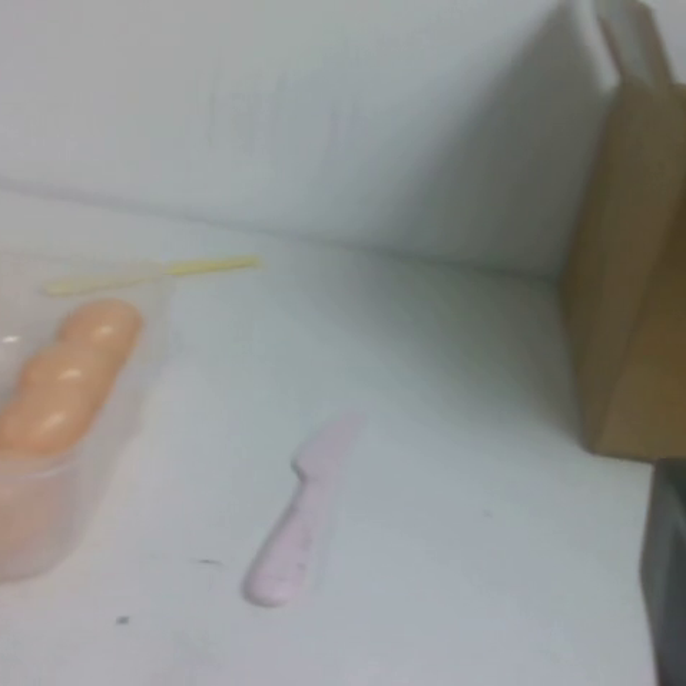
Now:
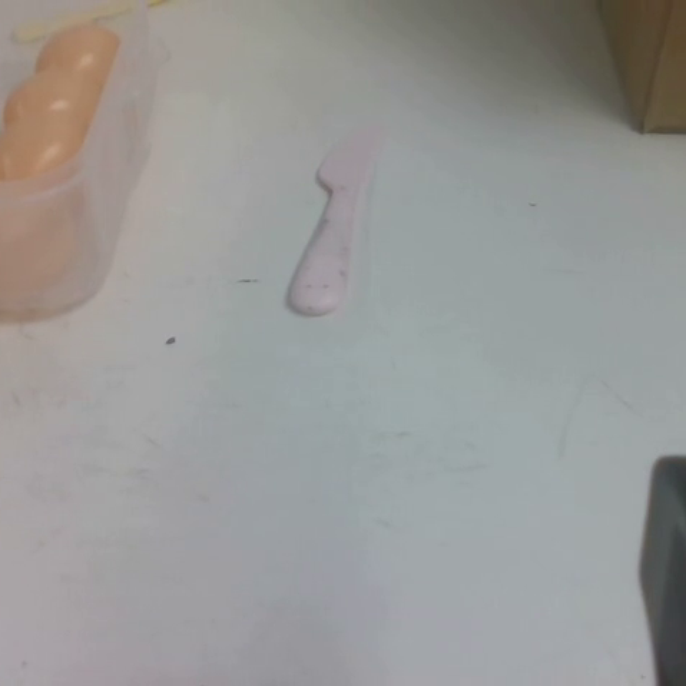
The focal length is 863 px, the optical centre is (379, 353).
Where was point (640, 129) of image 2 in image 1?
[592, 450]
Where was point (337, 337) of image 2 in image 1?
[285, 634]
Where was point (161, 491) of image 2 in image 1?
out of view
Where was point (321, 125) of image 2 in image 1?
[304, 410]
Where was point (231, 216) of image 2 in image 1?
[206, 493]
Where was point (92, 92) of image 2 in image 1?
[101, 364]
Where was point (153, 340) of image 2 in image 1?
[104, 617]
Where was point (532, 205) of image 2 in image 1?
[487, 517]
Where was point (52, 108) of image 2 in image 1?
[61, 376]
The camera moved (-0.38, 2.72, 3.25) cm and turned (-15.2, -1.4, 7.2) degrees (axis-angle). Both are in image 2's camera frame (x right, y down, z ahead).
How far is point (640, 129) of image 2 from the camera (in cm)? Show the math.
In image 1: (592, 450)
Lens distortion: small
With the camera's turn undone = (592, 450) rotated by (15.2, 1.4, -7.2) degrees = (613, 191)
Disparity in y = 191 − 129 = 62 px
Pixels from centre = 191 − 353 = -162 px
Depth = (focal length × move down − pixels from centre × move ahead) ÷ disparity = (863 × 2.72 − (-162) × 3.25) ÷ 62 = (2347.36 − (-526.5)) ÷ 62 = 2873.86 ÷ 62 = 46.4 cm
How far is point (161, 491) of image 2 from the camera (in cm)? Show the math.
In image 1: out of view, so can't triangulate
Estimated depth ≈ 28.0 cm
